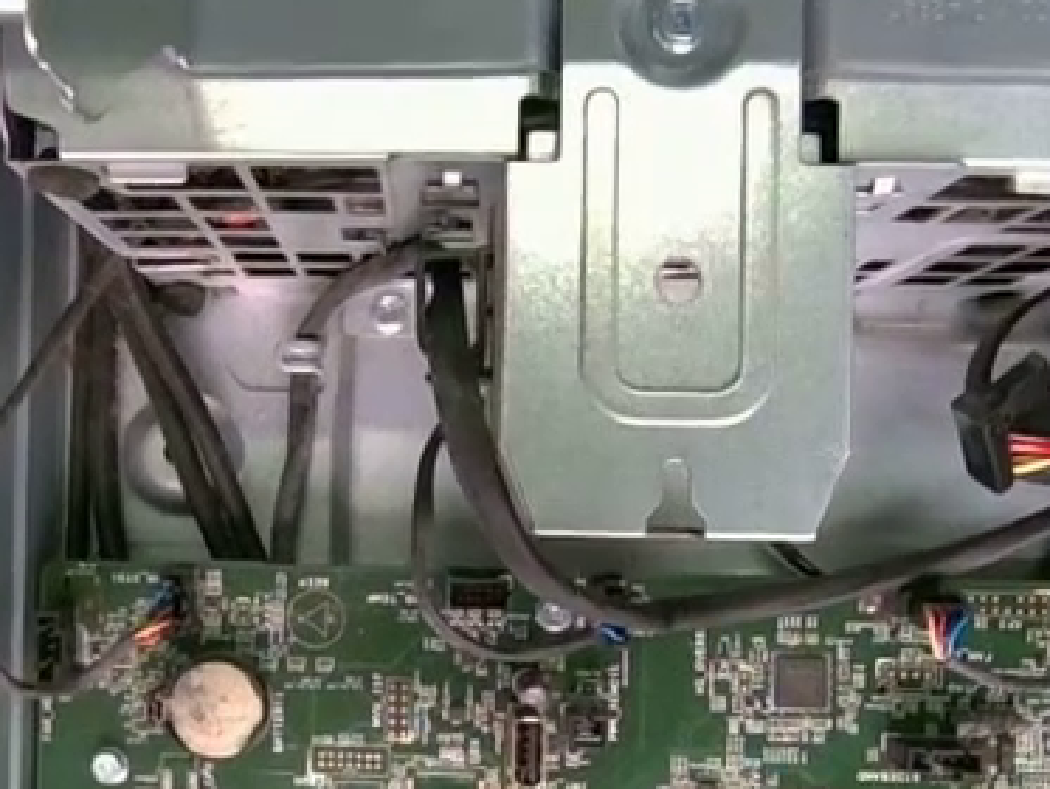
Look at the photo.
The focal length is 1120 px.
- How wide do my fingers need to spread to hold the coin battery?
- 0.8 in
- Please identify which of the metal drive cage and the coin battery is nearest the camera.
- The metal drive cage, it seems.
